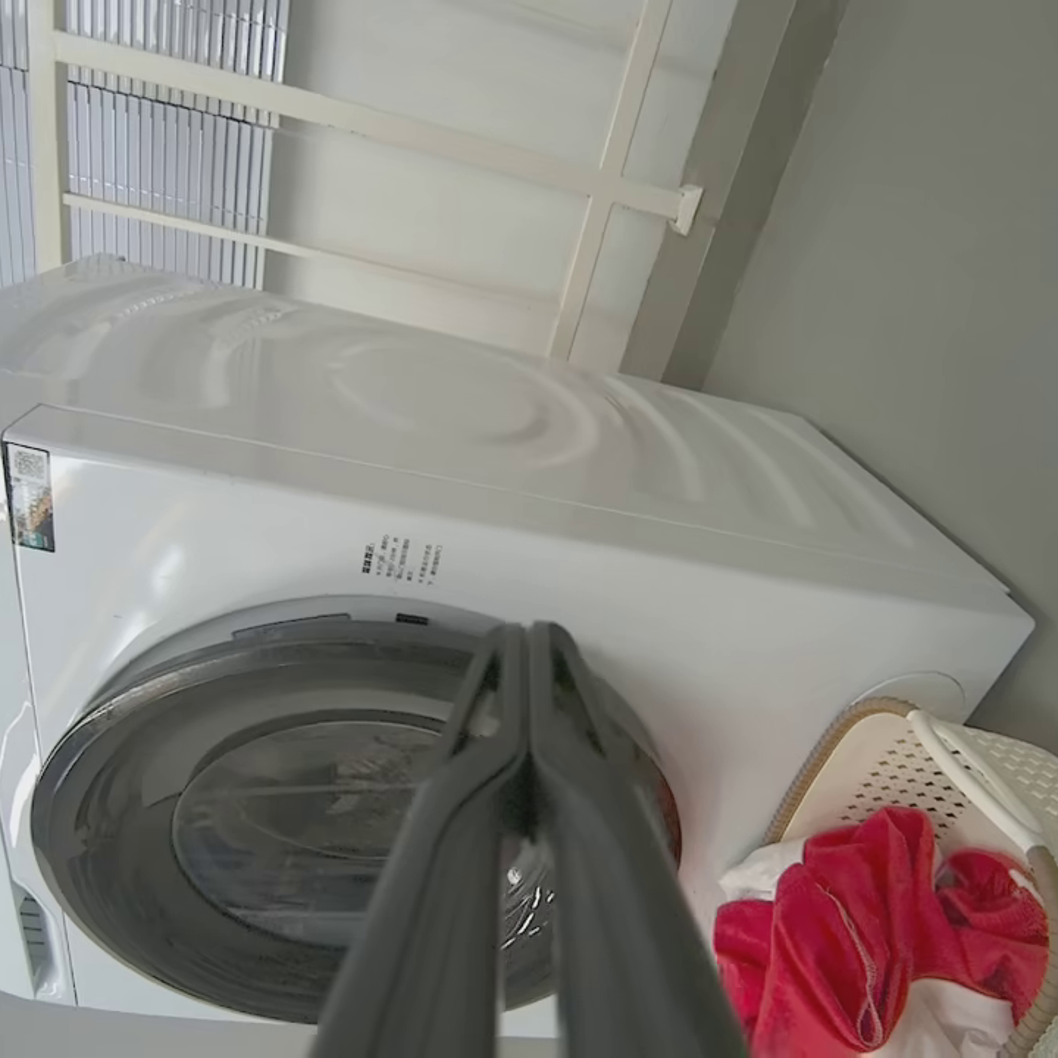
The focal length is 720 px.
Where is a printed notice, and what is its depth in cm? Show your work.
Position in the image: (397, 560)
Opposite edges: (364, 552), (439, 565)
Apparent size = sqrt((439 - 364)**2 + (565 - 552)**2) = 76 px
Actual size ~ 4.6 cm
Depth = focal length * actual size / apparent size = 720 * 4.6 / 76 = 43.6 cm
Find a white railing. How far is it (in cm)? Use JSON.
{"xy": [65, 49], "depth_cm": 97.7}
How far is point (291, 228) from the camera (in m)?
1.182
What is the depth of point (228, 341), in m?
0.595
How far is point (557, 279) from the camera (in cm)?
123.8
